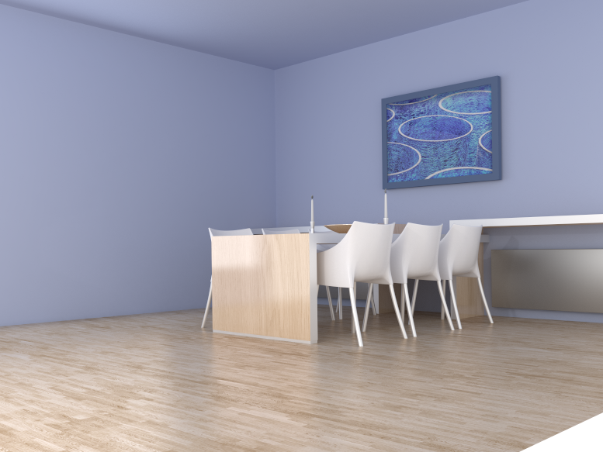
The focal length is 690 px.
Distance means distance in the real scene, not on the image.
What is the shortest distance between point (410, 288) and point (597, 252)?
6.03 feet

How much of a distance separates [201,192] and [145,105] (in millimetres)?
1064

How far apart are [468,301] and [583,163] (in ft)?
4.80

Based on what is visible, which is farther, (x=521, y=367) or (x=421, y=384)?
(x=521, y=367)

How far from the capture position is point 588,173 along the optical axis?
219 inches

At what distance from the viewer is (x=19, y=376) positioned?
11.1 ft

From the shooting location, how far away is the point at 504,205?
604cm

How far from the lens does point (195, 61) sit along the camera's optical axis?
7.23m

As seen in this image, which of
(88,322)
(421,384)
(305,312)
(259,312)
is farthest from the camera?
(88,322)

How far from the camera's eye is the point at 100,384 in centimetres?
315

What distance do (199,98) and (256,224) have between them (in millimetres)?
1539

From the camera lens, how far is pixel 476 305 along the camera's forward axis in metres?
6.06

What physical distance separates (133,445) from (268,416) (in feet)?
1.80

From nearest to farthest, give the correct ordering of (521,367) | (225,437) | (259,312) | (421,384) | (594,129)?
1. (225,437)
2. (421,384)
3. (521,367)
4. (259,312)
5. (594,129)

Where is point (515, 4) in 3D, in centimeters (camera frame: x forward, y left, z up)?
(601, -184, 190)

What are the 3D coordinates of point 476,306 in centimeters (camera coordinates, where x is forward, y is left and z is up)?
(606, -153, -71)

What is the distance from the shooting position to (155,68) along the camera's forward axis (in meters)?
6.87

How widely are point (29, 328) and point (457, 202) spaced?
12.7 ft

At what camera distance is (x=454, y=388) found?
2999 mm

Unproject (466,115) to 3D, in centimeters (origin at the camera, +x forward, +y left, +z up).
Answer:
(624, -148, 99)

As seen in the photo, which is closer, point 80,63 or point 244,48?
point 80,63

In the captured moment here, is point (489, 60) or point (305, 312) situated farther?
point (489, 60)

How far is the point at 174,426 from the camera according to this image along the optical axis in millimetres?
2397
